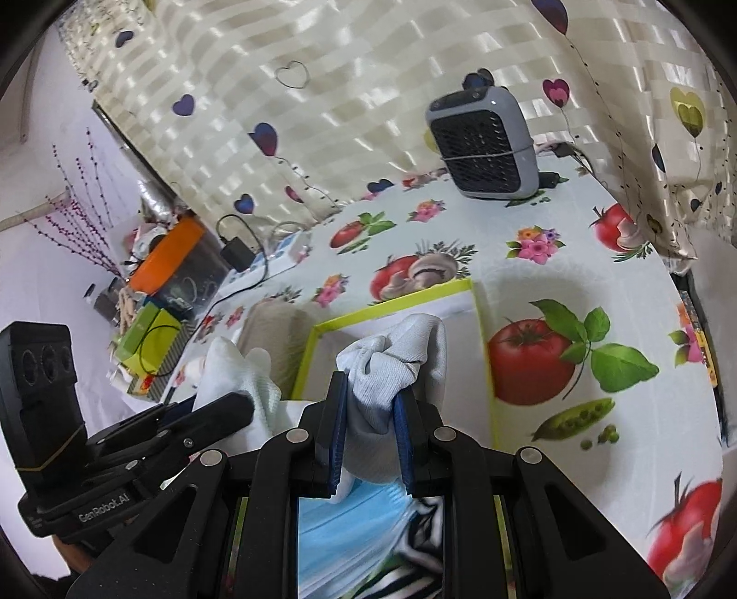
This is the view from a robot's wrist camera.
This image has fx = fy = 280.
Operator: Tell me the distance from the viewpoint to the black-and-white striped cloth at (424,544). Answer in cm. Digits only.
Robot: 9.5
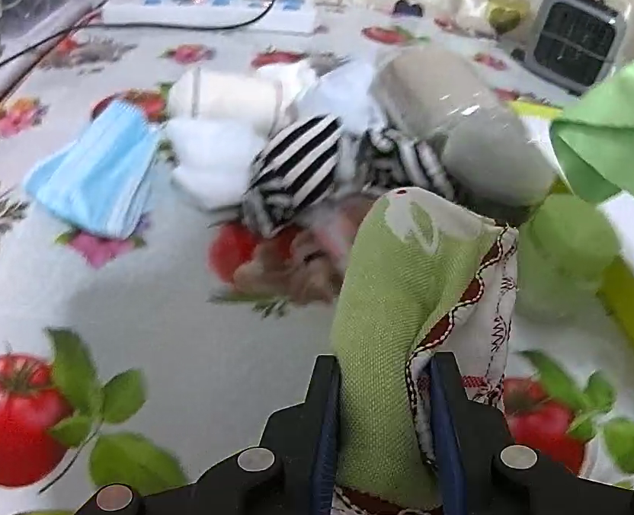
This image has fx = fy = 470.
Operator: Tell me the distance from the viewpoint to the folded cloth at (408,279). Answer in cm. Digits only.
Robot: 13.4
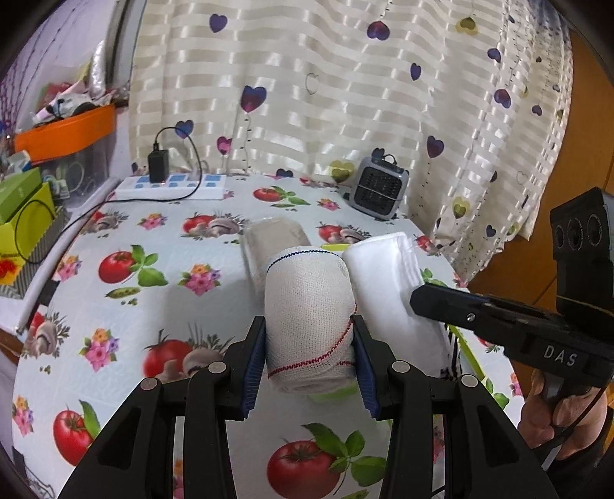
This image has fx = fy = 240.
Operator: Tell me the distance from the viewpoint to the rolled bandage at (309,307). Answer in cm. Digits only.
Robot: 10.7
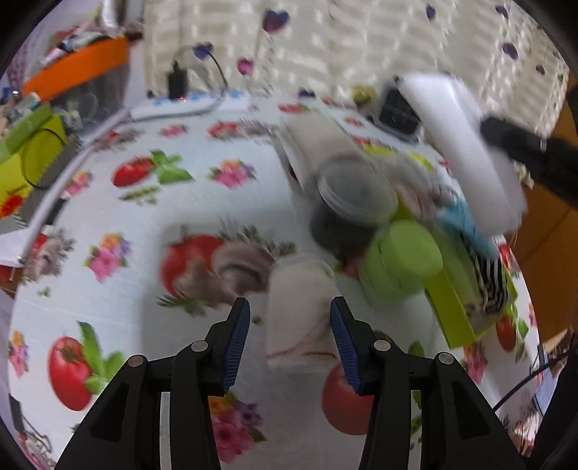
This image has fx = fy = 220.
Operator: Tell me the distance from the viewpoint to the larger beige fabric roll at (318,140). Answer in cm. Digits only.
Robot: 21.6
